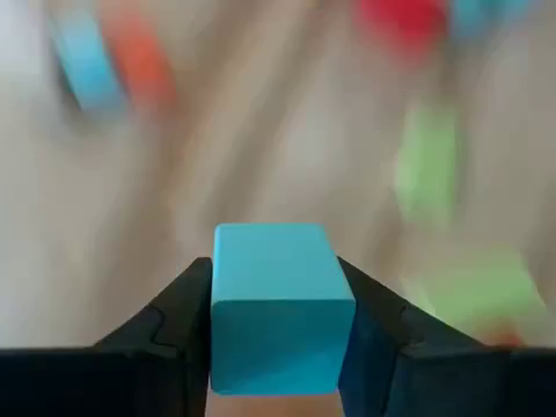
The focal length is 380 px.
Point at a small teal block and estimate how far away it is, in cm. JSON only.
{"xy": [282, 294], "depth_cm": 7.7}
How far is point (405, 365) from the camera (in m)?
0.060
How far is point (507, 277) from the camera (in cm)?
24.3
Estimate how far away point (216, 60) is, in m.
0.261
